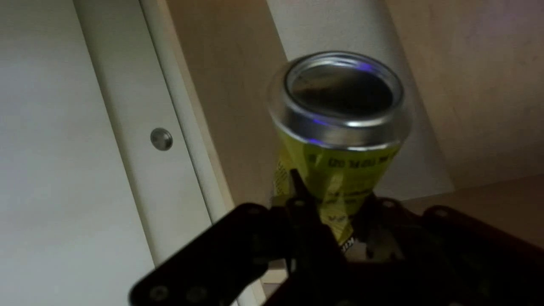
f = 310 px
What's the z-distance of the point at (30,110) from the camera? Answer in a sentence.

The camera is 59.2 centimetres from the point at (30,110).

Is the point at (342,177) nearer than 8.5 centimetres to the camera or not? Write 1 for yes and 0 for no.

0

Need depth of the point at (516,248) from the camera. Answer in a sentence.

I'd say 10.0 centimetres.

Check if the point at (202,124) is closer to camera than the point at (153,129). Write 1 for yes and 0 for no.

1

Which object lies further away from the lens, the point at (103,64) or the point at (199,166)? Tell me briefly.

The point at (199,166), by depth.

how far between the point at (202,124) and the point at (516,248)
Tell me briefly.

About 31.3 centimetres.

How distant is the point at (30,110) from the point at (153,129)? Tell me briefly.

Around 24.4 centimetres.

